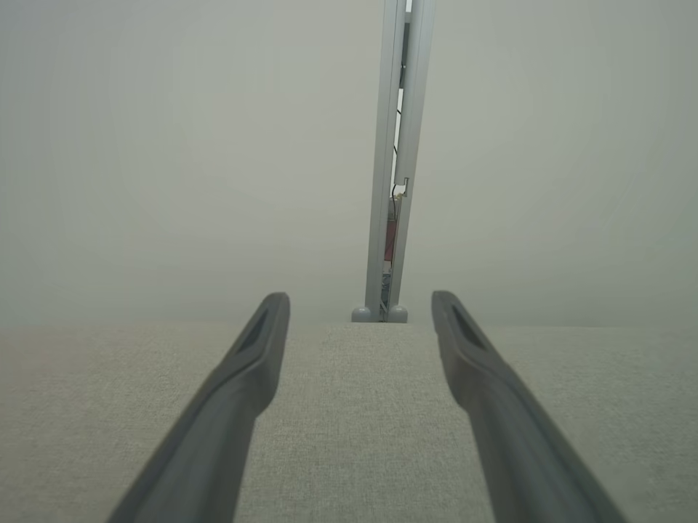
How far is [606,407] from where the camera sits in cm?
28.7

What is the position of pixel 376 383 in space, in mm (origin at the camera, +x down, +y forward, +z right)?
(110, 313, 25)

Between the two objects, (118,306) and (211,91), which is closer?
(211,91)

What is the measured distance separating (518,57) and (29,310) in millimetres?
1031

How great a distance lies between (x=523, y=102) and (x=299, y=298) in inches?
20.93

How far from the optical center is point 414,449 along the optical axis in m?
0.245

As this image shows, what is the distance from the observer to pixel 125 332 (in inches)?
15.75

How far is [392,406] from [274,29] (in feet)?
1.816

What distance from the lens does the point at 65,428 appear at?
0.260m

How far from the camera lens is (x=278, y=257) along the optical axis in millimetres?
683

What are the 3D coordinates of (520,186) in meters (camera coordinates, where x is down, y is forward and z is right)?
(-0.138, 0.636, 0.313)

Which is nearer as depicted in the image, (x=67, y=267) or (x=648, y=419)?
(x=648, y=419)

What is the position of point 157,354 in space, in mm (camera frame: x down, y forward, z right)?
(93, 355, -189)

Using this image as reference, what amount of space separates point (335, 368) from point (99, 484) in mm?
190

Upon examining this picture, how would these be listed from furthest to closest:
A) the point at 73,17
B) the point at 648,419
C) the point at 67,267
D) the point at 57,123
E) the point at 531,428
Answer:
1. the point at 67,267
2. the point at 57,123
3. the point at 73,17
4. the point at 648,419
5. the point at 531,428

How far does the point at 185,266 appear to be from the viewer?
692mm

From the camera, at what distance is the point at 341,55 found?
1.831 feet

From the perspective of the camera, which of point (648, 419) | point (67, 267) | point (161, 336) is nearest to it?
point (648, 419)

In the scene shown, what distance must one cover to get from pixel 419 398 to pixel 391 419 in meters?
0.036

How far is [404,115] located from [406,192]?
13.0 centimetres

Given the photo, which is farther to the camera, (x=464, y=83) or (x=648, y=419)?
(x=464, y=83)

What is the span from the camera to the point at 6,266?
0.694 metres

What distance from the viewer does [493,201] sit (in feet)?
2.128
